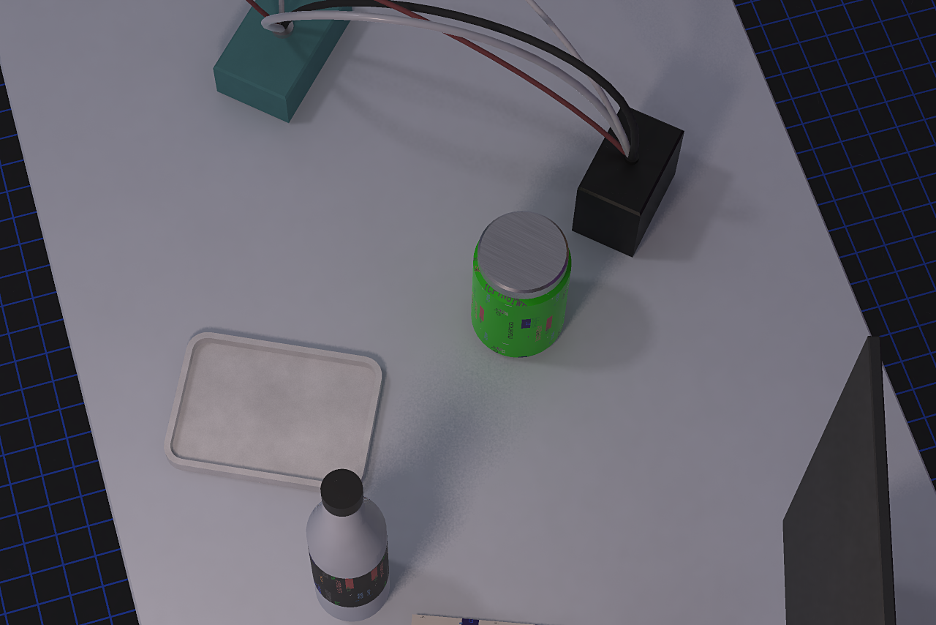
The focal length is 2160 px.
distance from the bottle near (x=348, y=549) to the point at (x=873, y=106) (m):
1.51
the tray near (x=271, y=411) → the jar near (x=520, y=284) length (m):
0.25
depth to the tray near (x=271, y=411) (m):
1.79
